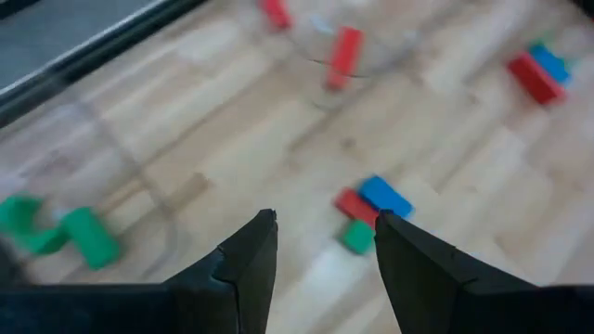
Prompt: From the camera's view, which side of the green block at pixel (357, 237) should I push, right or left, to slide it away from the green cylinder at pixel (96, 242)?
Response: left

Prompt: Between the blue block at pixel (376, 191) and the green cylinder at pixel (96, 242), which has the smaller pixel column number, counting from the image's left edge: the green cylinder at pixel (96, 242) or the blue block at pixel (376, 191)?
Response: the green cylinder

Prompt: After rotating the image 180 degrees, would the green cylinder at pixel (96, 242) be shown lower than the blue block at pixel (376, 191)?
Response: no

